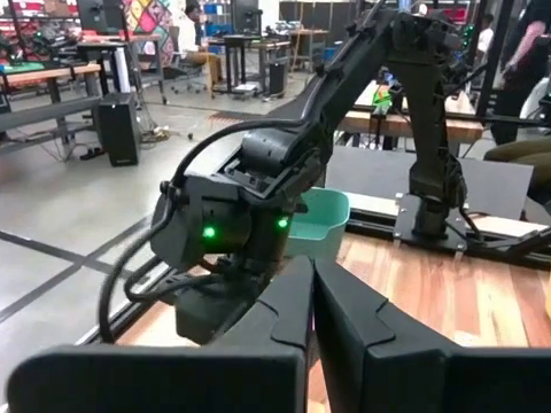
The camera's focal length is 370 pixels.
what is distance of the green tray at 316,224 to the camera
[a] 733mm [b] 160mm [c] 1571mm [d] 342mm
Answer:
[a] 733mm
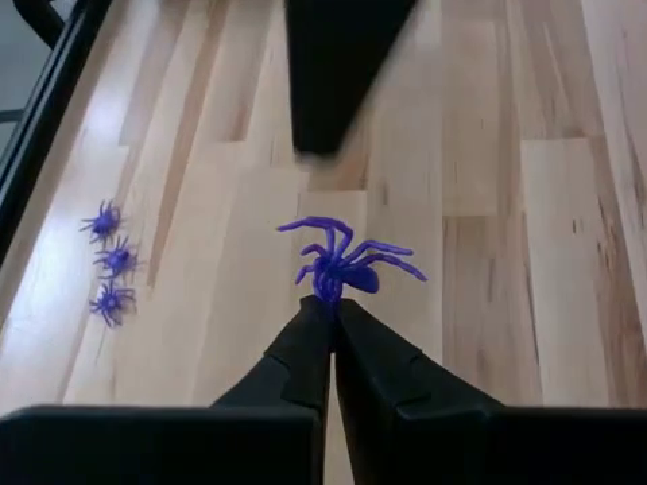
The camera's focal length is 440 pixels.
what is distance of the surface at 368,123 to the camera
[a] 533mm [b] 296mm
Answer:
[b] 296mm
